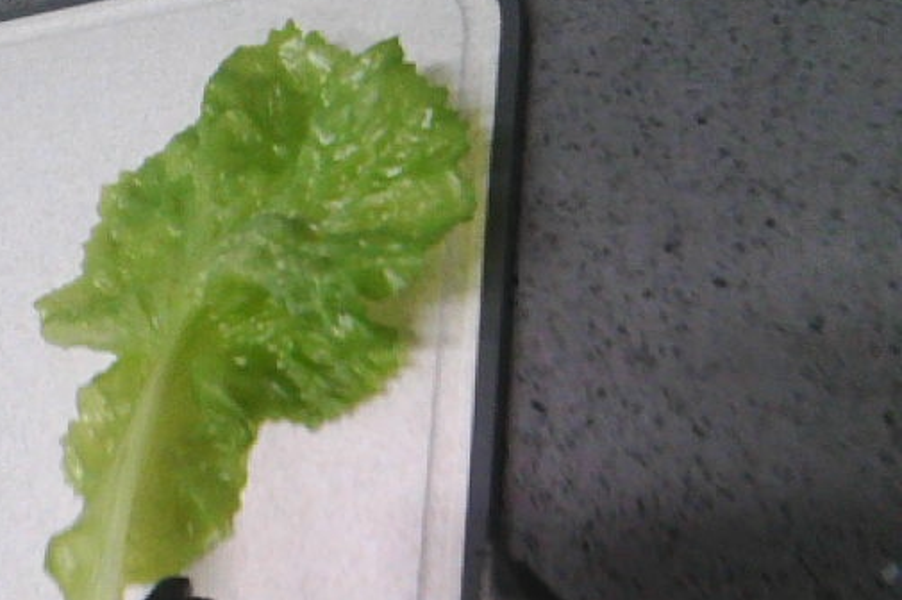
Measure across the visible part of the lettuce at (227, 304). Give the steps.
Real size: about 14.0 cm
Endpoints: (67, 477), (432, 85)
Size in pixels = sqrt((432 - 67)^2 + (477 - 85)^2) = 536 px
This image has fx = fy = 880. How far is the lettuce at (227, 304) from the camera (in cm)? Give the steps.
Distance from the camera = focal length * real size / size in pixels = 880 * 14.0 / 536 = 23.0 cm
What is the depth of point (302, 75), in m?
0.245
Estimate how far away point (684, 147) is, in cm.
21.8
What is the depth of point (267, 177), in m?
0.237
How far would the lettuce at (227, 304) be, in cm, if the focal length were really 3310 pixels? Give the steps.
Distance from the camera = focal length * real size / size in pixels = 3310 * 14.0 / 536 = 86.5 cm
